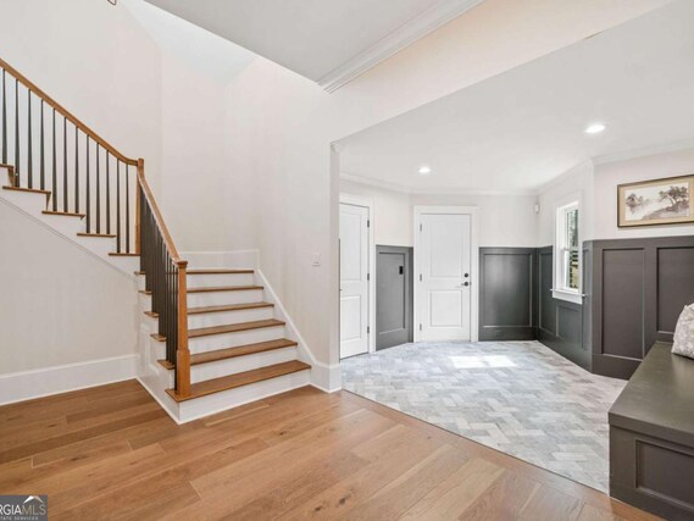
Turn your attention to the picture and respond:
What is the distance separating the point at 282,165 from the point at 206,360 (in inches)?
81.5

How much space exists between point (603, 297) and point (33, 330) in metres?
5.45

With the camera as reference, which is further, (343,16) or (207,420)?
(207,420)

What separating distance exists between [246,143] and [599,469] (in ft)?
14.8

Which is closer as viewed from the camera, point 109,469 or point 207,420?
point 109,469

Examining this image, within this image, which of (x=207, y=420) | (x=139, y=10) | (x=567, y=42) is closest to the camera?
(x=567, y=42)

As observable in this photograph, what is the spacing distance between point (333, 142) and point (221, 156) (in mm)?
2489

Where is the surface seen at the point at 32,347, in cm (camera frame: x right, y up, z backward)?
(-265, -73, -298)

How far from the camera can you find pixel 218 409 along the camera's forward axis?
266 centimetres

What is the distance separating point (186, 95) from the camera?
15.1ft

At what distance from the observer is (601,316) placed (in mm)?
3550

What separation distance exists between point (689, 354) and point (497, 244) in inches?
112

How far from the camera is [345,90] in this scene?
9.47 feet

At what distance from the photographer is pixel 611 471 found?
1.65 m

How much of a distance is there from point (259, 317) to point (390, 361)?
1676 millimetres

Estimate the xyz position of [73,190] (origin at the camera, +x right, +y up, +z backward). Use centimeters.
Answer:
(-294, 75, -379)

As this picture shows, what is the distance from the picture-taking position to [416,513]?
62.0 inches

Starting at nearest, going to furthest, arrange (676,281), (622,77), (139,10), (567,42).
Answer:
(567,42), (622,77), (676,281), (139,10)

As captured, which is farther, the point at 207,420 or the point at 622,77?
the point at 207,420

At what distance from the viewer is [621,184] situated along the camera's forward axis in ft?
11.2

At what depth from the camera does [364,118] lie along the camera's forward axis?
8.99 ft

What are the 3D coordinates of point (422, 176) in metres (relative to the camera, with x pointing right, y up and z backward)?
(1.01, 1.12, -4.48)

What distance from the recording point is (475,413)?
263 cm
